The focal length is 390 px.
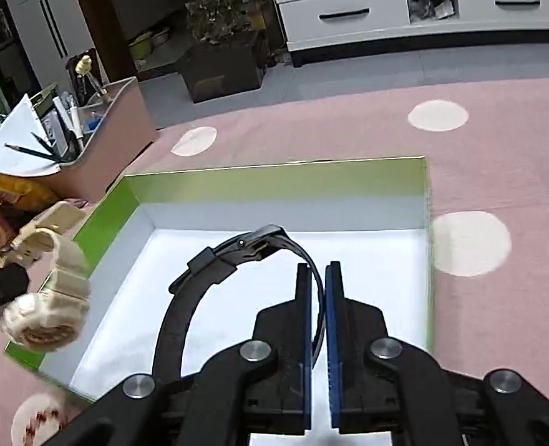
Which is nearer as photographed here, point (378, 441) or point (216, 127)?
point (378, 441)

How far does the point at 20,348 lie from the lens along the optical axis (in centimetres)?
23.2

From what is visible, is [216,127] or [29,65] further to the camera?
[29,65]

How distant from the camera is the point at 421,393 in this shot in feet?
0.222

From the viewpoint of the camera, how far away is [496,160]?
1.077 ft

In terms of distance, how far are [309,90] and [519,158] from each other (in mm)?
1372

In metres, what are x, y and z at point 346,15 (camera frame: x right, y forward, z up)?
(0.313, 1.545, 0.941)

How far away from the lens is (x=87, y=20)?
2147 mm

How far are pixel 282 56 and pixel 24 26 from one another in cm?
217.6

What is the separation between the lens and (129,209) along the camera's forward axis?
358mm

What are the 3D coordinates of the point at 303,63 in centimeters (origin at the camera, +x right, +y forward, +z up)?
(13.6, 181.7, 79.8)

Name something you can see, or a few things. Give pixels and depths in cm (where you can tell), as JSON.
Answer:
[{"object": "box", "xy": [264, 177], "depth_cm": 30.2}, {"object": "cream watch", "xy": [52, 302]}, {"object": "black watch", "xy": [211, 264], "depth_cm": 13.7}]

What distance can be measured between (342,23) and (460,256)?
1623 mm

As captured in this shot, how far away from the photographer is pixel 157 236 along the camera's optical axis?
1.267 feet

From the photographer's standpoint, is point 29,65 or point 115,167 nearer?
point 115,167

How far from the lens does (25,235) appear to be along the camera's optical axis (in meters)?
0.173

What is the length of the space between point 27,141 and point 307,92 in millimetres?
1287

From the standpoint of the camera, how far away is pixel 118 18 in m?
2.616
